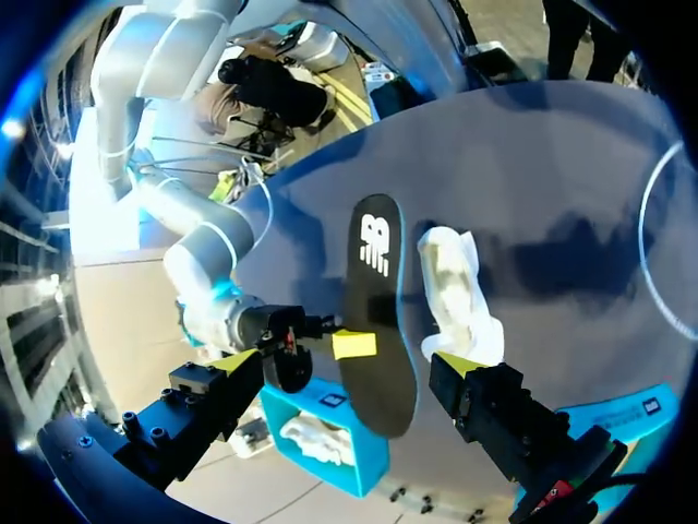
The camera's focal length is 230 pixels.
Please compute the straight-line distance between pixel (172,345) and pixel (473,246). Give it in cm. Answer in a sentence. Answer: Going straight from pixel (172,345) to pixel (473,246) covers 249.1 centimeters.
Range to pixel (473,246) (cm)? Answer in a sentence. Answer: The z-distance from the camera to pixel (473,246) is 35.2 centimeters.
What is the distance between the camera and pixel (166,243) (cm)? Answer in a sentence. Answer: In this image, the depth of pixel (166,243) is roughly 161.3 centimeters.
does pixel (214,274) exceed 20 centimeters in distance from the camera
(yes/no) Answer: Yes
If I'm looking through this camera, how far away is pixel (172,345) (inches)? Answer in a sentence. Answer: Along the camera's viewing axis, pixel (172,345) is 67.0 inches out.
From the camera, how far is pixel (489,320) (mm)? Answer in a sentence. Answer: Pixel (489,320) lies at roughly 291 millimeters from the camera.
